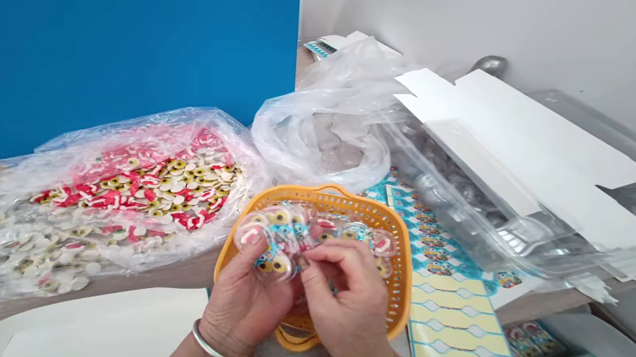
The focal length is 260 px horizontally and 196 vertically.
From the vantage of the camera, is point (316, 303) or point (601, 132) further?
point (601, 132)

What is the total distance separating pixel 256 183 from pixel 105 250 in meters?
0.266

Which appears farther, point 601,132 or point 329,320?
point 601,132

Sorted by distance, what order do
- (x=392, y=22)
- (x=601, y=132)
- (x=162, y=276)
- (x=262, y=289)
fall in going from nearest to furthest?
(x=262, y=289), (x=162, y=276), (x=601, y=132), (x=392, y=22)

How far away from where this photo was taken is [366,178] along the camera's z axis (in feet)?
1.702

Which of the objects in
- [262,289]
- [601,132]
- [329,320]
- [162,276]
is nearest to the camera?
[329,320]

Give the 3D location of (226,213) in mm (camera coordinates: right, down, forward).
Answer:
(-157, 79, 443)

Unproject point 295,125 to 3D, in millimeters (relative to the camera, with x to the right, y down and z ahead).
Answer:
(-45, -138, 498)

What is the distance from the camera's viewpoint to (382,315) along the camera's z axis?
0.817 feet

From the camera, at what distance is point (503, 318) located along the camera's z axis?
0.435 meters

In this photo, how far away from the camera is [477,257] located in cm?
44.9

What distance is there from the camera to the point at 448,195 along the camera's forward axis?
462 millimetres

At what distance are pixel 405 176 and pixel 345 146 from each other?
0.153 meters

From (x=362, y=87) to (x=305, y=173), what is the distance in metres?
0.281

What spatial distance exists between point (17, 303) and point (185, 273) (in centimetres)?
23.9

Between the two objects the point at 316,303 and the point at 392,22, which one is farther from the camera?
the point at 392,22

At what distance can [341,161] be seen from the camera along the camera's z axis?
0.599 metres

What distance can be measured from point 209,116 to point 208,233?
10.47 inches

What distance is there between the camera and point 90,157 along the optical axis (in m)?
0.448

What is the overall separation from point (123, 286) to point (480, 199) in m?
0.590

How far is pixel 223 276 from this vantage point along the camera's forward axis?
10.27 inches

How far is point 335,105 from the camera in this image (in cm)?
51.3

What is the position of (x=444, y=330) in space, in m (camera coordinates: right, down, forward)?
(0.162, 0.262, 0.406)
